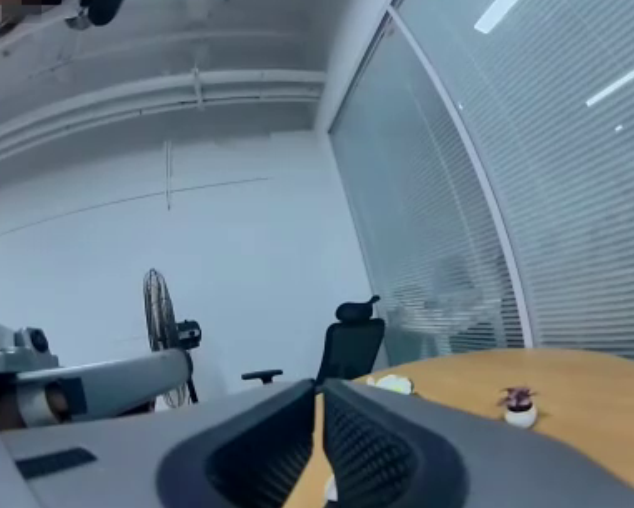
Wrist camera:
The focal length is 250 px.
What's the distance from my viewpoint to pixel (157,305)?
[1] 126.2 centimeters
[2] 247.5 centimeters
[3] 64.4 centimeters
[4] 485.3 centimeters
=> 1
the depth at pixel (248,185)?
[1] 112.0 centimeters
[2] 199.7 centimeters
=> 2
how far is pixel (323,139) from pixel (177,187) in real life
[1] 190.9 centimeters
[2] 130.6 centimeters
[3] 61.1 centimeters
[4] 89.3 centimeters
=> 2
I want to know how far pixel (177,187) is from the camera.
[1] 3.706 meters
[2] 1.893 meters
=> 2
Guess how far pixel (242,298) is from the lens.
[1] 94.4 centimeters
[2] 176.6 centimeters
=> 2
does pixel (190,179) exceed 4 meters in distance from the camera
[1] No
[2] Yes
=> 1
